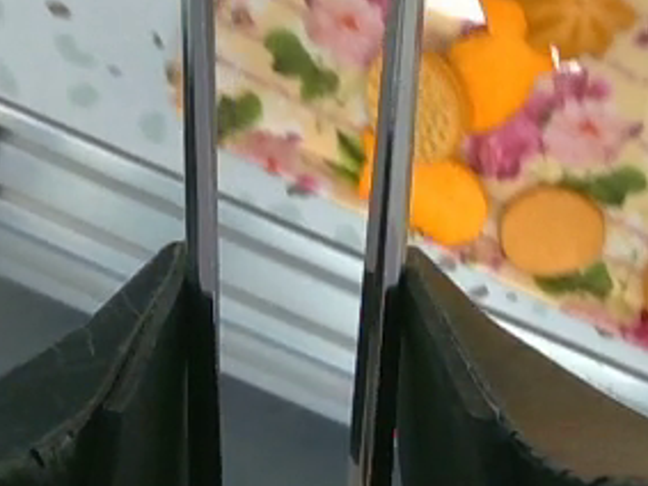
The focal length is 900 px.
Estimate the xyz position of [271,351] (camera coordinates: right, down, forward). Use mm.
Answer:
(-26, 52, 446)

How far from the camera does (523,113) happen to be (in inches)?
14.45

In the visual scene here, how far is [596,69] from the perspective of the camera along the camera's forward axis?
354 millimetres

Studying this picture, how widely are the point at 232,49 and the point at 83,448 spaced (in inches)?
12.50

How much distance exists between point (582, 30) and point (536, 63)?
0.069ft

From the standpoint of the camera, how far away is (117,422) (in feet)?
0.27

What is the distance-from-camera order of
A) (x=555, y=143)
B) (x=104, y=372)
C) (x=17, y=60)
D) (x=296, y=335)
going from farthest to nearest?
1. (x=296, y=335)
2. (x=17, y=60)
3. (x=555, y=143)
4. (x=104, y=372)

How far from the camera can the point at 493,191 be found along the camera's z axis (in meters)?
0.39

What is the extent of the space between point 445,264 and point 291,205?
74 millimetres

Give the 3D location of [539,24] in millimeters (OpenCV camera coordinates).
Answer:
(80, -81, 331)

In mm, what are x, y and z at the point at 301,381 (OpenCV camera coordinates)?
(-12, 67, 451)

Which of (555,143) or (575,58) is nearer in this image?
(575,58)

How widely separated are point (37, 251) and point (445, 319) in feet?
1.19

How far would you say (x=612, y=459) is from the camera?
2.69 inches

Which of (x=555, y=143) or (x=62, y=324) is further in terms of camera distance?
(x=62, y=324)

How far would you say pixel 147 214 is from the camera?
0.42 m

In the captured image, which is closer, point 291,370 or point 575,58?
point 575,58

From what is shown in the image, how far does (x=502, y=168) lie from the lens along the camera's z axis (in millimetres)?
380

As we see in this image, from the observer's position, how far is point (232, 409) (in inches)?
18.28

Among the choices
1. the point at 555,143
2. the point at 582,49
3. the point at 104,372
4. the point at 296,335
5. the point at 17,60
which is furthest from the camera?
the point at 296,335

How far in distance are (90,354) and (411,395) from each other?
0.150ft

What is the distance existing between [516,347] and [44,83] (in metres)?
0.34

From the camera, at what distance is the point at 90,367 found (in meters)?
0.09
